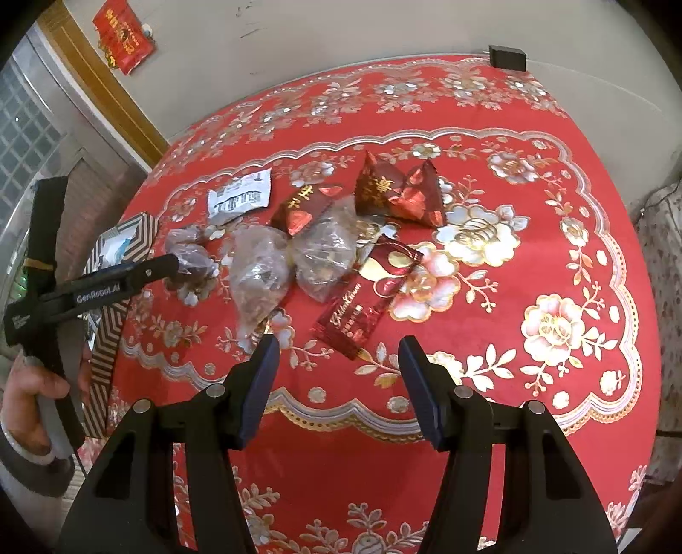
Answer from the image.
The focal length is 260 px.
Does a 7 cm opening suffice to grasp the long dark red chocolate bar near 351,316 across its width?
Yep
Depth reading at the long dark red chocolate bar near 351,316? (in centimetres)
16.5 cm
Say which is nearer to the lens: the white packet or the red cloth near 522,297.
The red cloth
What is the longest dimension of the long dark red chocolate bar near 351,316? (in centimetres)
8.5 cm
